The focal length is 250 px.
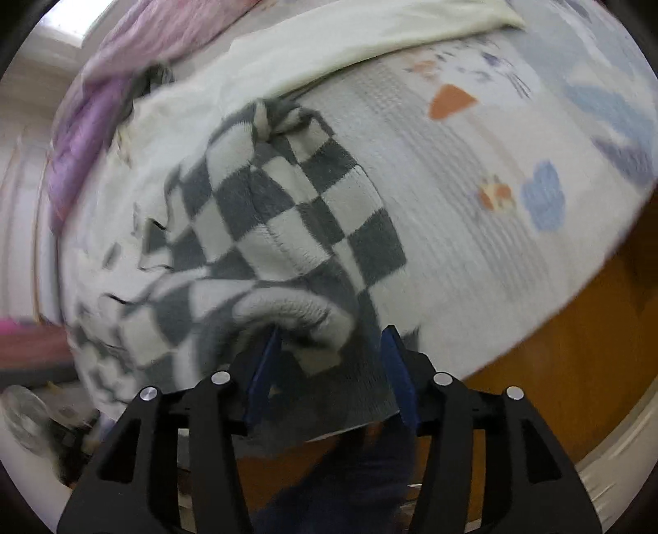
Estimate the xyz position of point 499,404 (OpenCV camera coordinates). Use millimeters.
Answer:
(57, 45, 63)

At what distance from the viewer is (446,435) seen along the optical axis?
0.054 metres

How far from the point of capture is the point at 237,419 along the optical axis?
6.3 centimetres

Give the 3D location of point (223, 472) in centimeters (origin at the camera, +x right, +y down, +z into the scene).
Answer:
(-2.6, 4.9, 4.3)

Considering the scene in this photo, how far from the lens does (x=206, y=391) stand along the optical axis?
2.71 inches

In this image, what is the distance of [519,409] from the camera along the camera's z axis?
0.186 feet

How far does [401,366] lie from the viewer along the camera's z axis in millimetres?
88

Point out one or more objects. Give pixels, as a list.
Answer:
- patterned bedsheet [514,173]

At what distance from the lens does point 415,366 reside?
0.284ft

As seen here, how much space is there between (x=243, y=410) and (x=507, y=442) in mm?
81

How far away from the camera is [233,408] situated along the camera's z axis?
0.067 m

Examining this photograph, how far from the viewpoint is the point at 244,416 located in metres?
0.065

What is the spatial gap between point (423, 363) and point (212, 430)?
7.6 cm

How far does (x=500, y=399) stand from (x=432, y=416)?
27mm
